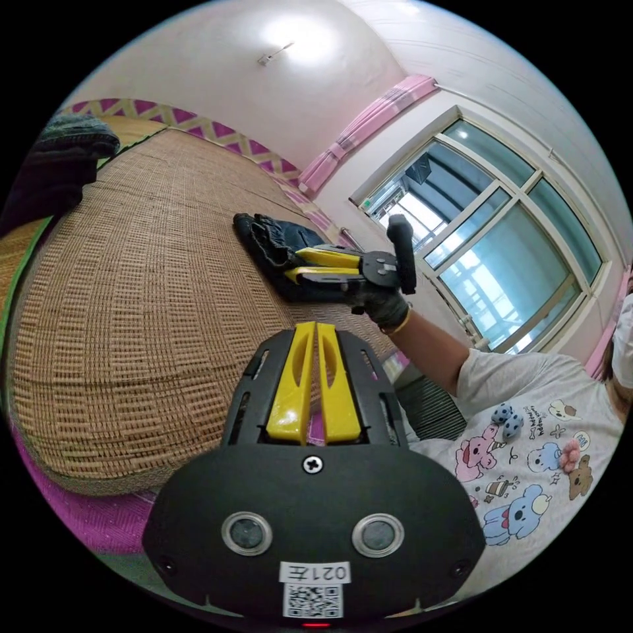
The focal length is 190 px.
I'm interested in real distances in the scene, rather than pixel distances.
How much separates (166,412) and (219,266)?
0.272m

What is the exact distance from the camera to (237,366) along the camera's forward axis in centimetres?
23.3

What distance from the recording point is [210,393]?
18.7cm

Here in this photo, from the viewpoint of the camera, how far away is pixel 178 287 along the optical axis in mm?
232

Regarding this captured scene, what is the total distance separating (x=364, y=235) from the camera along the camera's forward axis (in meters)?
1.626

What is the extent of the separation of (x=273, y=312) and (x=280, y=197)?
1.024m

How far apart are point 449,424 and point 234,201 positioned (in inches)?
74.05

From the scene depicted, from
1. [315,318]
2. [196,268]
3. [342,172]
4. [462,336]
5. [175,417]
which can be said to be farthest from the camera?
[342,172]

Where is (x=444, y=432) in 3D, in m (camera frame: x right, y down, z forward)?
(0.976, 0.864, 1.123)

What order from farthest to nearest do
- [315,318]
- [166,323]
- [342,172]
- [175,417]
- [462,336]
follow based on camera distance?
[342,172], [462,336], [315,318], [166,323], [175,417]

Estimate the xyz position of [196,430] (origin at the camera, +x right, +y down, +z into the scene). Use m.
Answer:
(-0.130, 0.113, 0.152)

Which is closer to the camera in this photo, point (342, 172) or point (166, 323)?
point (166, 323)

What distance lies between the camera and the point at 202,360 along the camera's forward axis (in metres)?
0.204

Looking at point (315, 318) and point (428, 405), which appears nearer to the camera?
point (315, 318)

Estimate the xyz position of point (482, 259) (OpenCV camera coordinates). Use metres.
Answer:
(1.429, -0.550, 1.205)

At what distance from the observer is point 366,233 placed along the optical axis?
5.294 feet

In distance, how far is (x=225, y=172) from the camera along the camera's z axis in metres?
0.712

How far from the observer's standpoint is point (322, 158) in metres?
1.623

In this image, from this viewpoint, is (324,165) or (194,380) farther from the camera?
(324,165)

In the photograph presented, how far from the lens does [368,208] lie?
66.59 inches

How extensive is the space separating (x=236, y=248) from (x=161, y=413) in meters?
0.366

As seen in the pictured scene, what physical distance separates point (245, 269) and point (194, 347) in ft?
0.718

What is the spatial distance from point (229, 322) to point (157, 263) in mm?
160
